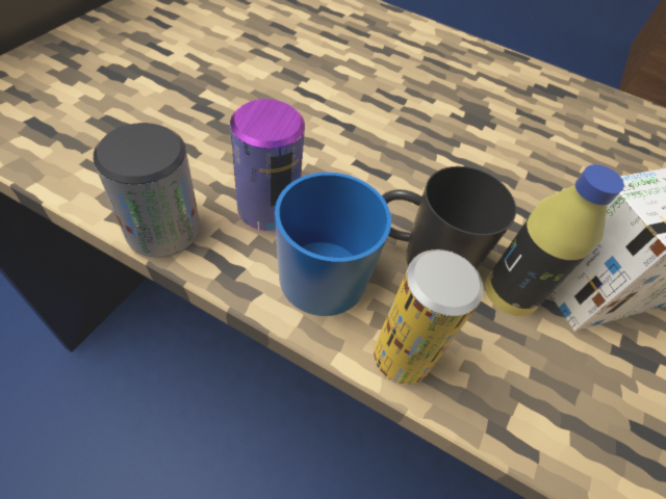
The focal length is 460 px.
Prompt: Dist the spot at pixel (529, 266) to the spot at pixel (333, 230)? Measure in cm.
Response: 18.5 centimeters

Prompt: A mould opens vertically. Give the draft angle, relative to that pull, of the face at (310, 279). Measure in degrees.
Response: 3°

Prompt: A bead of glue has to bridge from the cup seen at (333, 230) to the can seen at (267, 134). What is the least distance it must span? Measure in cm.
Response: 2.2 centimeters

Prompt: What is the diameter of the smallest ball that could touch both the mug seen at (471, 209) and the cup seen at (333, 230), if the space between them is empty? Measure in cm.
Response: 1.8 centimeters

